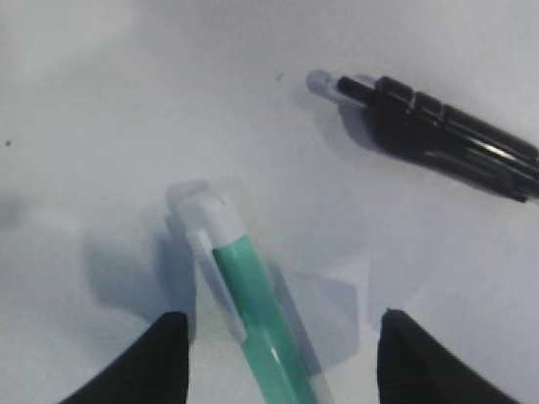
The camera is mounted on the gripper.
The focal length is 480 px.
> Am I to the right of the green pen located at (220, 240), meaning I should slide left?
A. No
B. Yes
B
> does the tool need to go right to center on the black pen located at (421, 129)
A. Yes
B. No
A
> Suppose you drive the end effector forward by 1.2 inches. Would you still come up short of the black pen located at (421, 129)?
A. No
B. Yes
A
